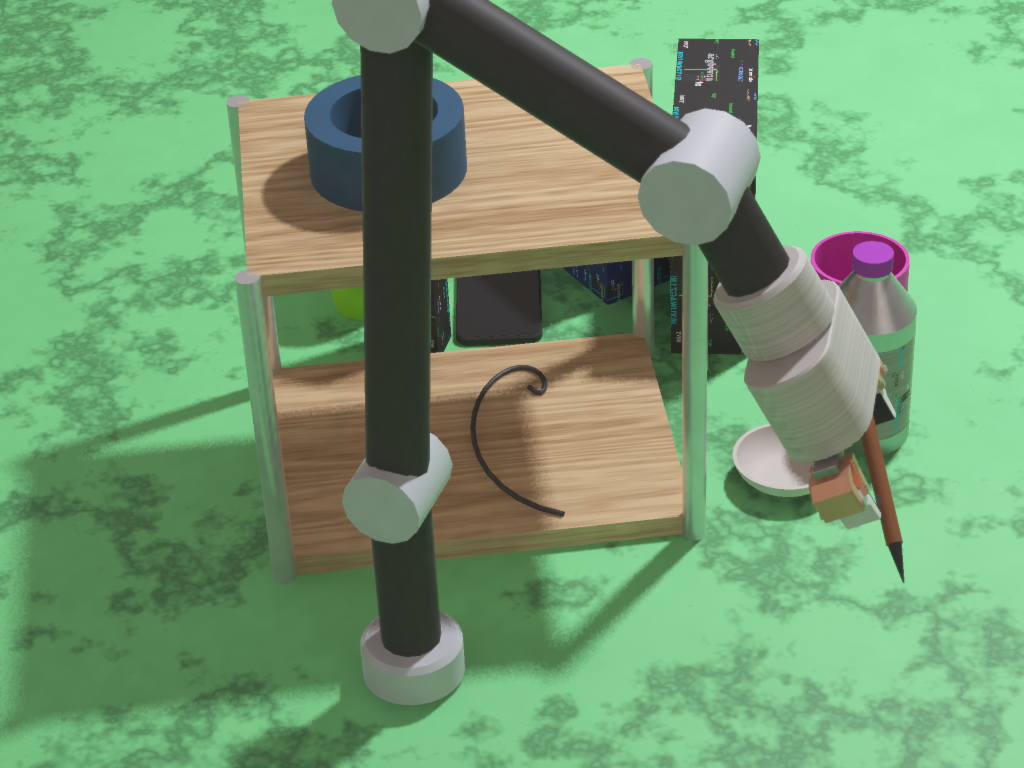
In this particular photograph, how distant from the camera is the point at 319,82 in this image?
239.2cm

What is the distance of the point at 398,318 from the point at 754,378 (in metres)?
0.235

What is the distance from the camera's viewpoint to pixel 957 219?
215.4 centimetres

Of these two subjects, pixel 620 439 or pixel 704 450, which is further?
pixel 620 439

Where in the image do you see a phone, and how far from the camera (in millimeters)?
(499,308), 2059 millimeters

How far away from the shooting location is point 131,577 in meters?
1.815

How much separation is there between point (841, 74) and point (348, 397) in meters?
0.678

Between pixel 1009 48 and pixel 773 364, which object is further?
pixel 1009 48

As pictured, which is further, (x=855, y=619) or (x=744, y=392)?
(x=744, y=392)

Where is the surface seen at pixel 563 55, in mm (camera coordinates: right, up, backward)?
(29, 183, -1375)

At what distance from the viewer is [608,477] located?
1.859 metres

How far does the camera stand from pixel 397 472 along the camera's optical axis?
5.207 feet

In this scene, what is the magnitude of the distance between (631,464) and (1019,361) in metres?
0.346

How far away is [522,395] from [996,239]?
1.528 ft

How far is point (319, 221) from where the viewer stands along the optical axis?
5.585ft

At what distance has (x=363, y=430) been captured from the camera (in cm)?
191.8

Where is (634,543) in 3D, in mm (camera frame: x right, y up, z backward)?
(90, -118, -1823)

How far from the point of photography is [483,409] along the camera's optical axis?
1.933 meters
